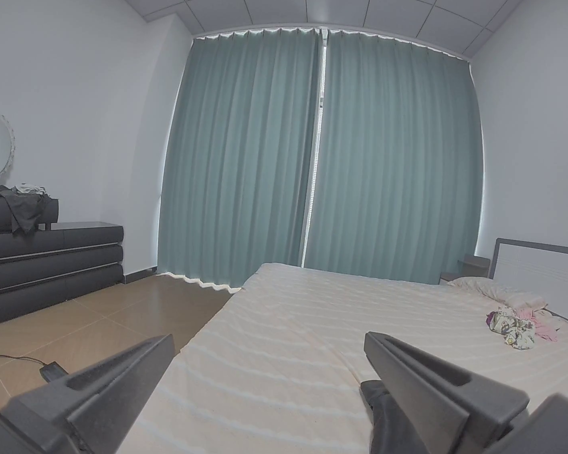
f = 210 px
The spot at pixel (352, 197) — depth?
6.0 ft.
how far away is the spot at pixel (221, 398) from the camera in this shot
1.0 ft.
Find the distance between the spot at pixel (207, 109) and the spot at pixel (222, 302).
6.4 ft.
